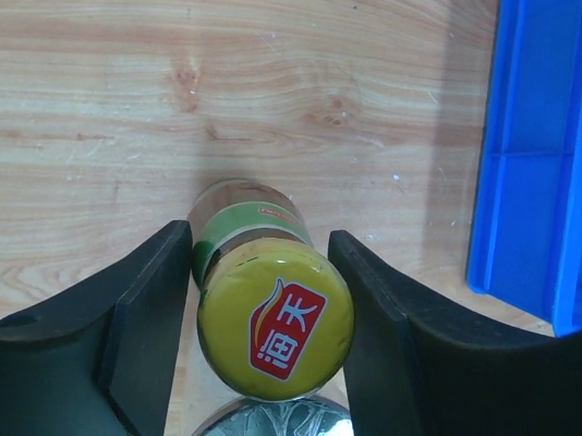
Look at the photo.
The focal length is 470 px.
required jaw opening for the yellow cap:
3 centimeters
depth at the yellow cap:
10 centimeters
